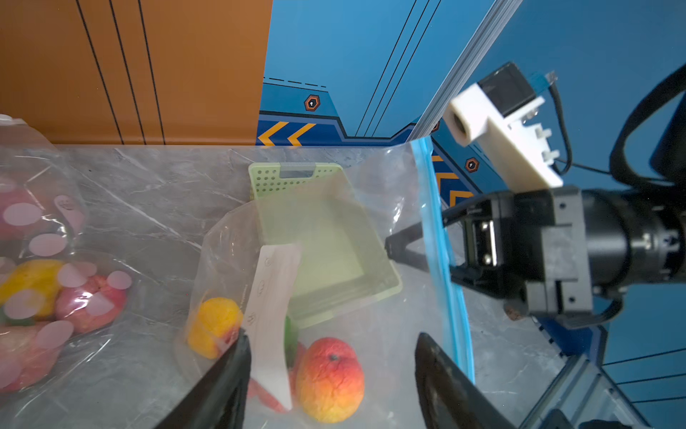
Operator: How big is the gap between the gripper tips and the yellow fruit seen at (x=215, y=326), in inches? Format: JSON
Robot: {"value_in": 10.4}
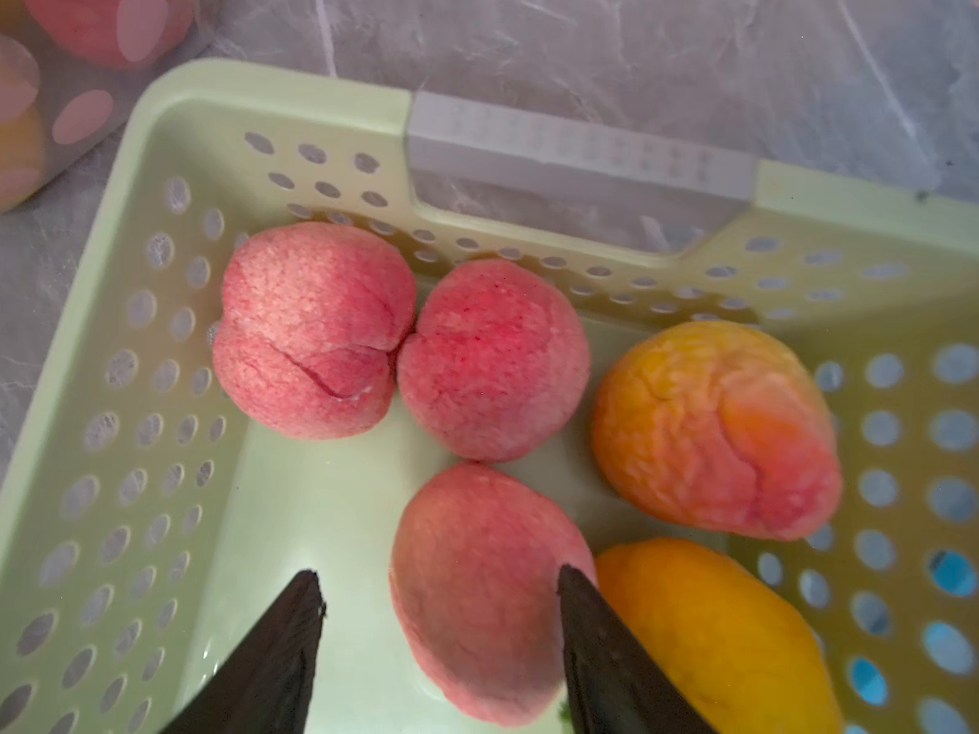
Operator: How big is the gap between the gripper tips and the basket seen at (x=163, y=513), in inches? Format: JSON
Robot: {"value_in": 3.7}
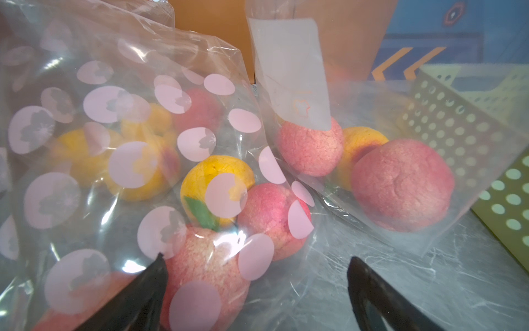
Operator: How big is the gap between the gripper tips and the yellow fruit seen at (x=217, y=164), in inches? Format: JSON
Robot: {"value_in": 2.4}
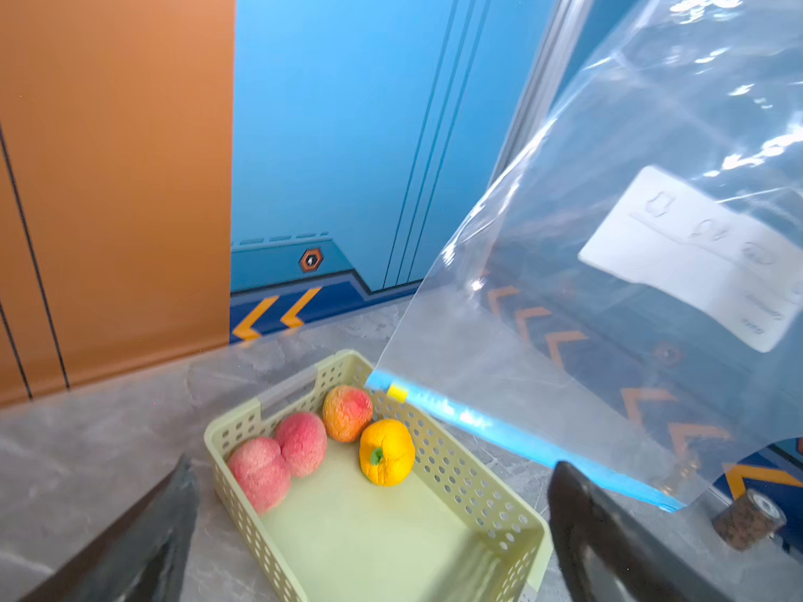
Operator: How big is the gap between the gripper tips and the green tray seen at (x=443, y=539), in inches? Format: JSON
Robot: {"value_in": 15.1}
